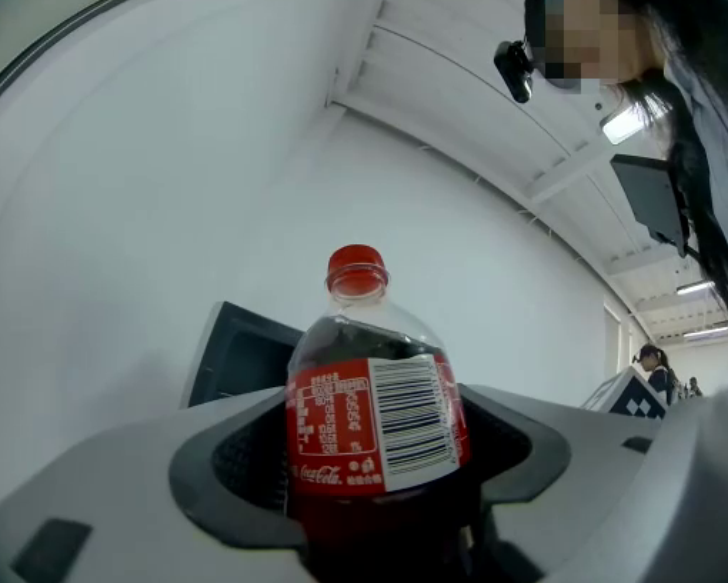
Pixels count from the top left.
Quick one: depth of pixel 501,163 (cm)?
approximately 153 cm
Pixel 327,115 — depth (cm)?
approximately 134 cm
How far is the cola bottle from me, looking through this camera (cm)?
approximately 7 cm
